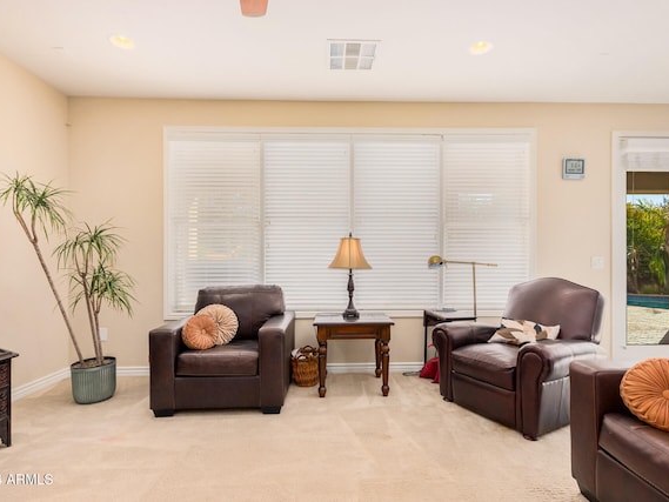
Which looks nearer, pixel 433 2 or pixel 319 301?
pixel 433 2

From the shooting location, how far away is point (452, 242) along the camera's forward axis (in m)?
4.06

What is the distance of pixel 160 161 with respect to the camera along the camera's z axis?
4013 mm

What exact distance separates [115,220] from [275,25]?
246 centimetres

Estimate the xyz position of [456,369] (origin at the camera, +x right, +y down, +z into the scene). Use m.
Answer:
(0.93, 0.90, 3.08)

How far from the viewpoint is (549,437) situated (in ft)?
8.50

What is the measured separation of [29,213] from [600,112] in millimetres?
5335

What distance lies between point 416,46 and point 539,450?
9.21ft

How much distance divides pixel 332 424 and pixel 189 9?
283 cm

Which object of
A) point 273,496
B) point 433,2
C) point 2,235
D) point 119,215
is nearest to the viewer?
point 273,496

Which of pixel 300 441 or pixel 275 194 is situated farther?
pixel 275 194

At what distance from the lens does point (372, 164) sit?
4.04 m

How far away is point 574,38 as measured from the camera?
2806mm

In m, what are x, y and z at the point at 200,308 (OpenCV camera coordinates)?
(-1.17, 0.50, 3.63)

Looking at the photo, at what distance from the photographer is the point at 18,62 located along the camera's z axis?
3335 millimetres

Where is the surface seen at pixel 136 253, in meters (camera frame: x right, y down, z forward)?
(-1.90, 0.02, 4.01)

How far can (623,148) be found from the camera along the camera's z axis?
13.1ft

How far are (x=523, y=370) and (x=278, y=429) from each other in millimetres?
1648

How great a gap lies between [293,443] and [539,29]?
10.3 ft

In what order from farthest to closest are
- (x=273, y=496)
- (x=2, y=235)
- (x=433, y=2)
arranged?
(x=2, y=235), (x=433, y=2), (x=273, y=496)

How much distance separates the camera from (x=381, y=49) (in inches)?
119

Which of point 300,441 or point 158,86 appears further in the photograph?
point 158,86

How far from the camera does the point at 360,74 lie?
135 inches
